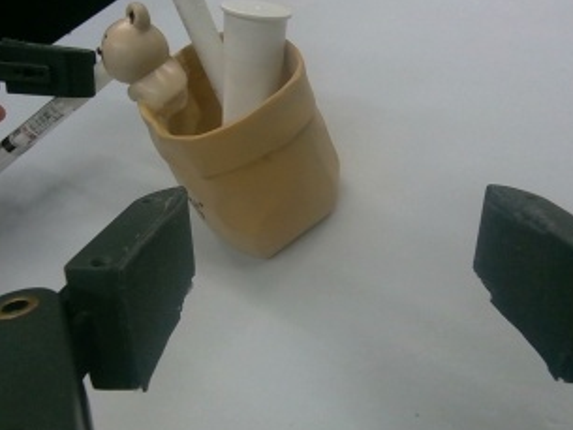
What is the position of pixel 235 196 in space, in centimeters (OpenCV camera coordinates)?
(-2.0, -0.7, 16.2)

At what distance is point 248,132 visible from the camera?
143 mm

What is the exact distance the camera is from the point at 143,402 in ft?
0.549

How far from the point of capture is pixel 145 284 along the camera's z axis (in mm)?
76

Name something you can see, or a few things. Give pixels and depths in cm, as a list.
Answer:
- thicker white tube [252,53]: 15.4 cm

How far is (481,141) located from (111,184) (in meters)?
0.225

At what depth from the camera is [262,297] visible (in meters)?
0.183

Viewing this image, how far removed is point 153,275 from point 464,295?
0.407ft

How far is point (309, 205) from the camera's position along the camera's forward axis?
181 mm

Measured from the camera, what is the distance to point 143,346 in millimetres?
75

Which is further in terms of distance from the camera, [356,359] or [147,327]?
[356,359]

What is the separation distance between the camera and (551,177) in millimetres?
179

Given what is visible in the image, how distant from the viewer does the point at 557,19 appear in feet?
0.822

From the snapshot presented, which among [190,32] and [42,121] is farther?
[42,121]

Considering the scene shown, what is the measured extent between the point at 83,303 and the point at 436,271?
137mm

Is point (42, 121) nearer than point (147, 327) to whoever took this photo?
No

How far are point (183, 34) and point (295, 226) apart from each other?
301mm

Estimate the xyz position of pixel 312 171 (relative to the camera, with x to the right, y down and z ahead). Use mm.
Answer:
(11, -18, 172)
